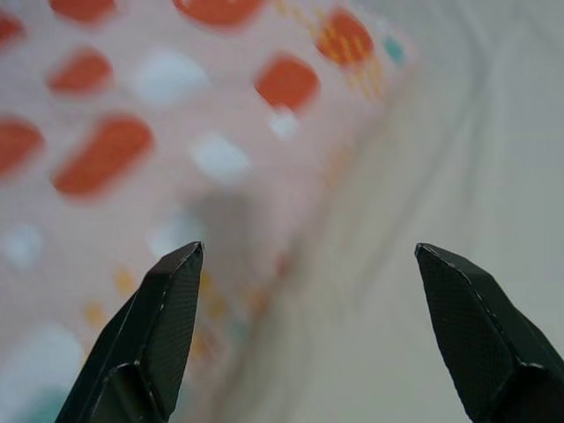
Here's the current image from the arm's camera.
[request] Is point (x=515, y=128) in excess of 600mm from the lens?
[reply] no
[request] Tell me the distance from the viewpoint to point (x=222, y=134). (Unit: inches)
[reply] about 10.1in
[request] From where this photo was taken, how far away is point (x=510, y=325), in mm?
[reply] about 72mm
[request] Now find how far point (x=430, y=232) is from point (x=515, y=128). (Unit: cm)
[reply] about 17.5cm
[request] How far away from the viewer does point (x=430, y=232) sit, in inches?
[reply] about 13.8in
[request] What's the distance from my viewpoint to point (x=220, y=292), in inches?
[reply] about 9.2in
